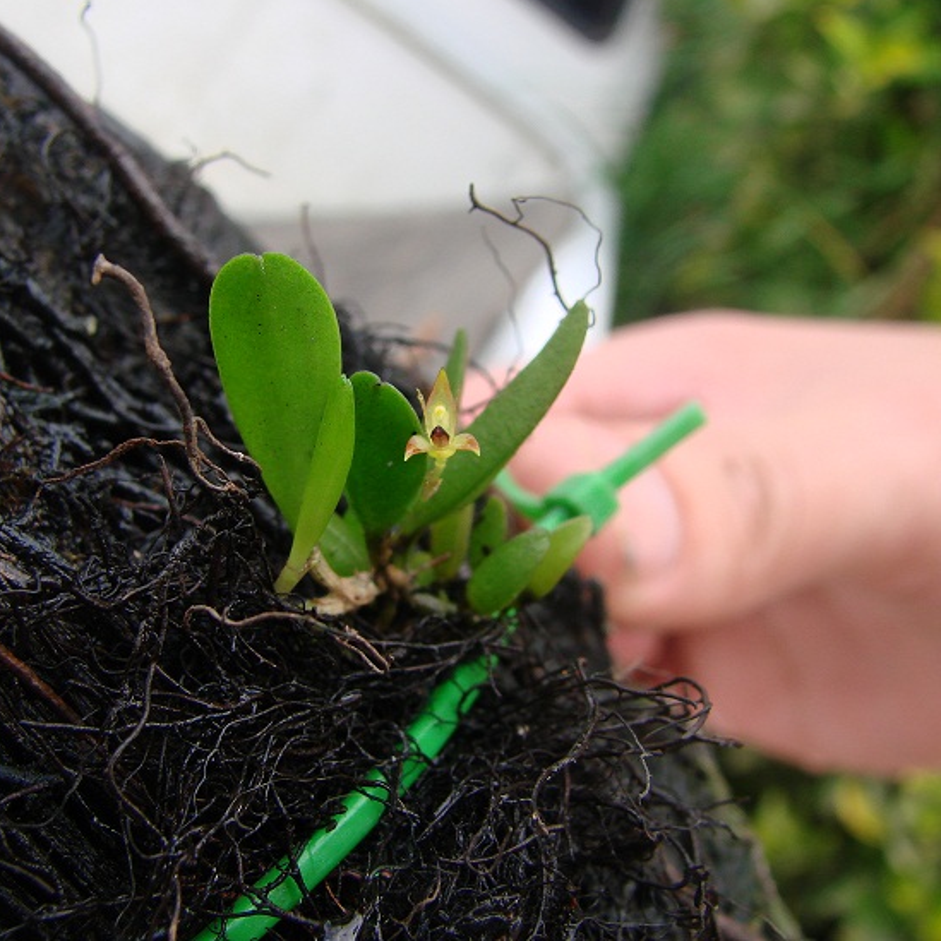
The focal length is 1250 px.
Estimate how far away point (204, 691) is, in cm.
11.4
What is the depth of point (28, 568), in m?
0.113
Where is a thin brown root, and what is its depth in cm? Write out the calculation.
Location: (170, 379)
Edges: (103, 256), (225, 491)
Span in the image = √((225 − 103)² + (491 − 256)²) = 265 px
Actual span ≈ 2.3 cm
Distance = focal length × actual span / span in the image = 1250 × 2.3 / 265 = 10.8 cm
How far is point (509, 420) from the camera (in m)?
0.119
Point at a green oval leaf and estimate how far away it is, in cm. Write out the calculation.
Location: (275, 365)
Edges: (261, 256), (295, 523)
Span in the image = √((295 − 261)² + (523 − 256)²) = 269 px
Actual span ≈ 2.4 cm
Distance = focal length × actual span / span in the image = 1250 × 2.4 / 269 = 11.2 cm
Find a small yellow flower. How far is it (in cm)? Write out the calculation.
Location: (439, 432)
Edges: (432, 494), (444, 369)
Span in the image = √((444 − 432)² + (494 − 369)²) = 126 px
Actual span ≈ 1.1 cm
Distance = focal length × actual span / span in the image = 1250 × 1.1 / 126 = 10.9 cm
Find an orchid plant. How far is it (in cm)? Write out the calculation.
Location: (381, 449)
Edges: (209, 305), (549, 587)
Span in the image = √((549 − 209)² + (587 − 305)²) = 442 px
Actual span ≈ 4.1 cm
Distance = focal length × actual span / span in the image = 1250 × 4.1 / 442 = 11.6 cm
